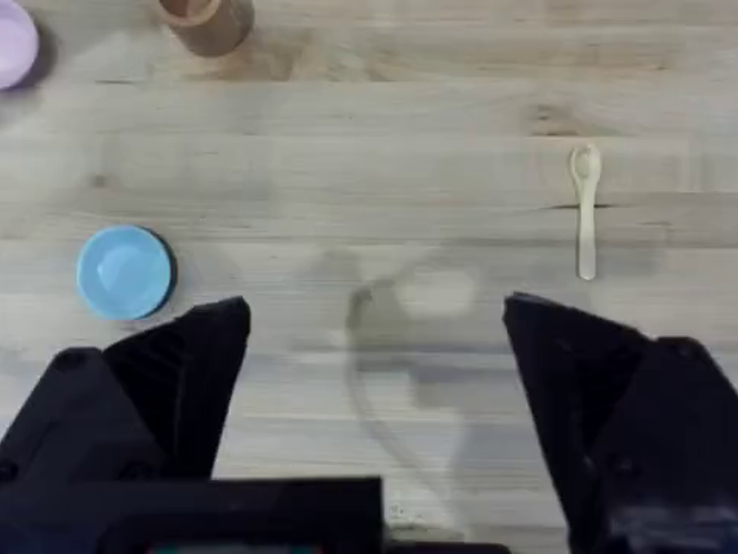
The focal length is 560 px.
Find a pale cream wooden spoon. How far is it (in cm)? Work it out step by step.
Pixel: (586, 156)
Edge pixels: (585, 145), (585, 279)
Apparent span = 279 - 145 = 134 px
Physical span ~ 11.0 cm
Depth = focal length * physical span / apparent span = 560 * 11.0 / 134 = 46.0 cm
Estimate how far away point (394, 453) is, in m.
0.465
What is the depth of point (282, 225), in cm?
47.1
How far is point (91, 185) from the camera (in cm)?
47.8
